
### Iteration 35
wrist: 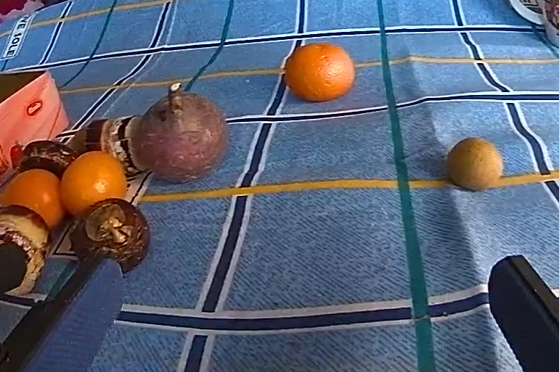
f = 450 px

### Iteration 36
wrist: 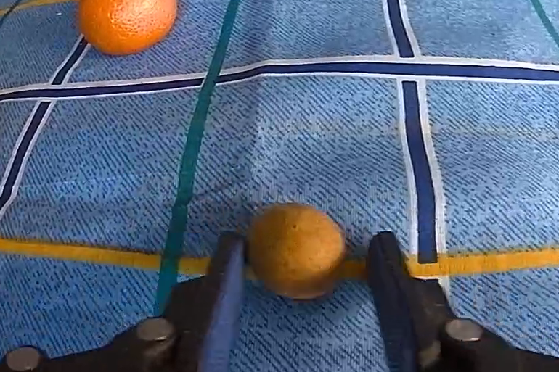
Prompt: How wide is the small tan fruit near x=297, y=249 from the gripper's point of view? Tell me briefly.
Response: Maybe 26 mm.

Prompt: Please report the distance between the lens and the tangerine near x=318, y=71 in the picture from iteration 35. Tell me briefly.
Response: 292 mm.

